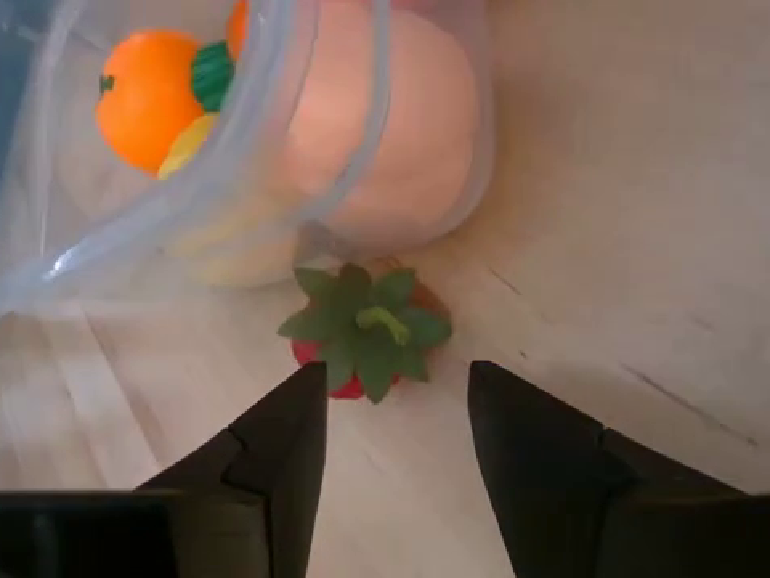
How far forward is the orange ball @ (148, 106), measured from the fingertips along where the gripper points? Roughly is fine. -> Close to 9 centimeters.
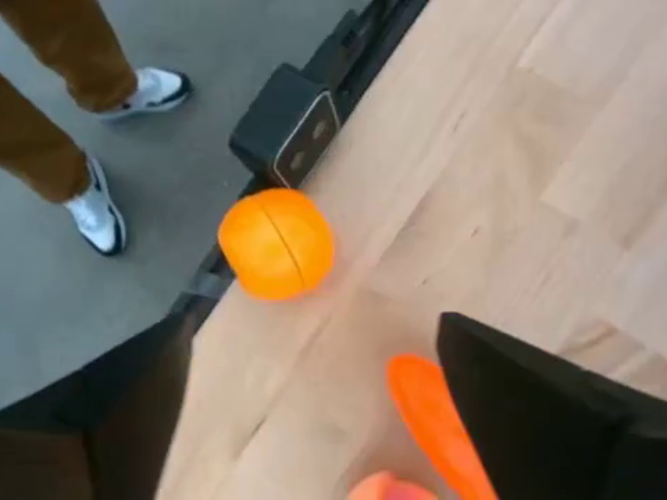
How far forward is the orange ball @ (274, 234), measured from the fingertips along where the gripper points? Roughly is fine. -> Close to 9 centimeters.
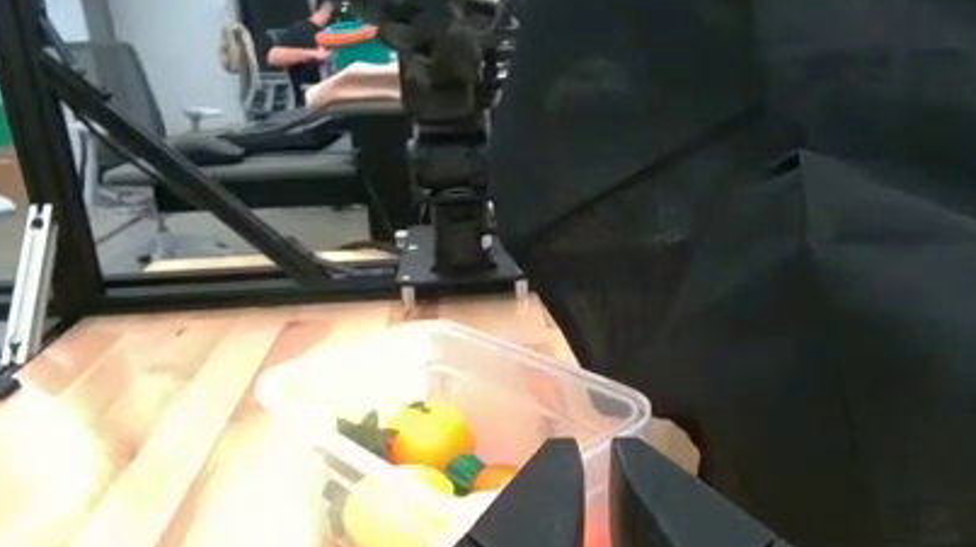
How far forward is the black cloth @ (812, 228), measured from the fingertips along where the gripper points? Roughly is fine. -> Close to 18 centimeters.
